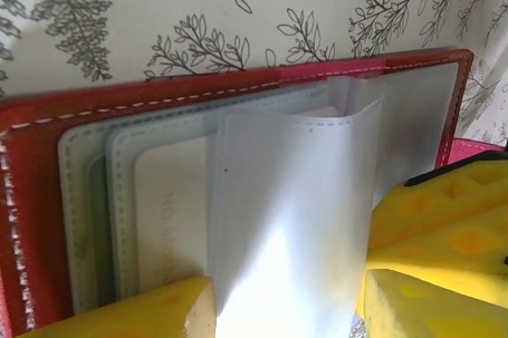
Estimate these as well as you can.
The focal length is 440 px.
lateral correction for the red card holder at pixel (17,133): left
